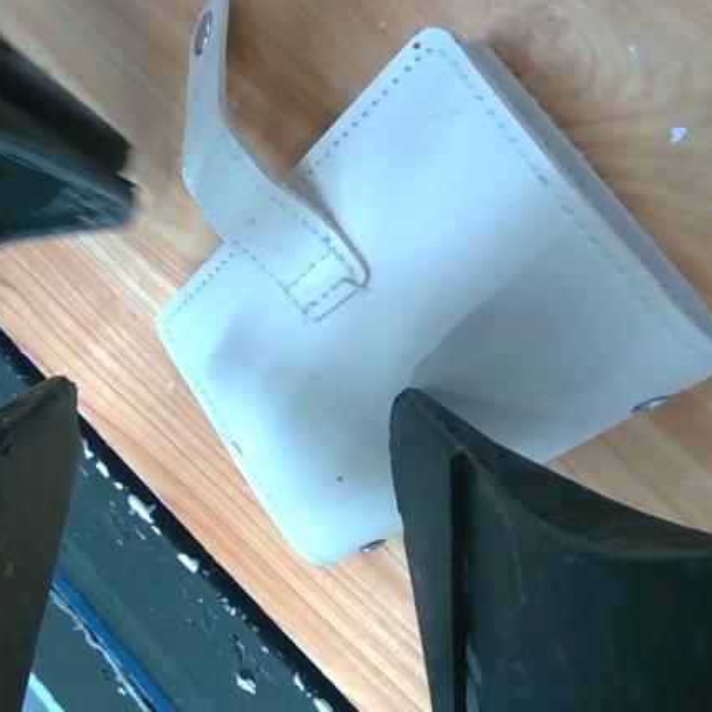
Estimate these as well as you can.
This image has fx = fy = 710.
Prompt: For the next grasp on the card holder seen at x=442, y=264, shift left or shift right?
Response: right

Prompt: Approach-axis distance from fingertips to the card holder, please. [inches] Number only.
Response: 0.4

